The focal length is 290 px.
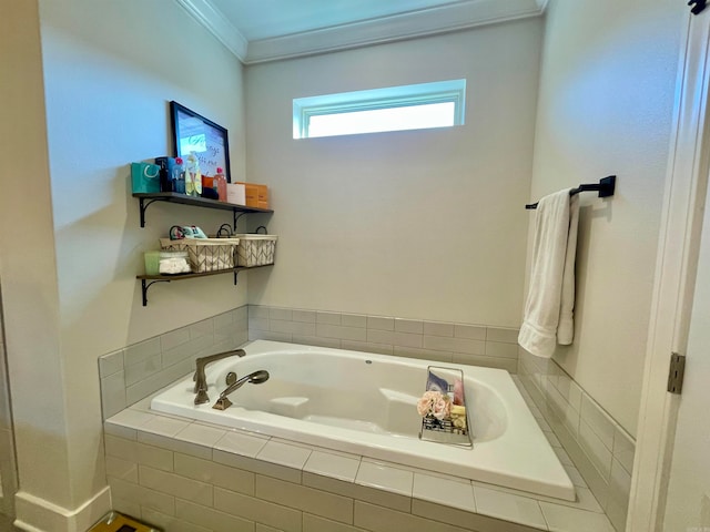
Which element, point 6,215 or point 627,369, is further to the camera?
point 6,215

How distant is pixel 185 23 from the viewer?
5.21 ft

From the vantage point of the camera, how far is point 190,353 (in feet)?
5.54

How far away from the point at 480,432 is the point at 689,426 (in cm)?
94

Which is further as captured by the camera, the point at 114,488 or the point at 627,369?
the point at 114,488

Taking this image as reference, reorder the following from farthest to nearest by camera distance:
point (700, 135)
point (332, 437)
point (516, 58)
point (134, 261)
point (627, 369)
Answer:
point (516, 58) → point (134, 261) → point (332, 437) → point (627, 369) → point (700, 135)

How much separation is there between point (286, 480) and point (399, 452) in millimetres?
413

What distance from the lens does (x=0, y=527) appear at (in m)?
1.33

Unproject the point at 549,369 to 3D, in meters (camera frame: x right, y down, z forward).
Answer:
(0.88, 0.47, 1.30)

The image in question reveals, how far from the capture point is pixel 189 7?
61.8 inches

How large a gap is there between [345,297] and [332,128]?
1.23 meters

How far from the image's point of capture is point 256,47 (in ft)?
6.53

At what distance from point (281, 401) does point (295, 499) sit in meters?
0.87

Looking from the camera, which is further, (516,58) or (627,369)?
(516,58)

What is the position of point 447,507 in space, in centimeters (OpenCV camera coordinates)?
(28, 74, 88)

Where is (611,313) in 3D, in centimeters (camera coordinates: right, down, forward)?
(79, 14, 88)

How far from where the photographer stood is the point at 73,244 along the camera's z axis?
1134 mm

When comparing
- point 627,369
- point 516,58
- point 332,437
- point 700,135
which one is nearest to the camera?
point 700,135

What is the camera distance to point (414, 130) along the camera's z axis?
1792mm

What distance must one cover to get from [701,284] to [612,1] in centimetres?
95

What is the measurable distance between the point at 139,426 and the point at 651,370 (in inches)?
69.8

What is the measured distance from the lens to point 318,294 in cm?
207

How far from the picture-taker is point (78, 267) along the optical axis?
1154mm
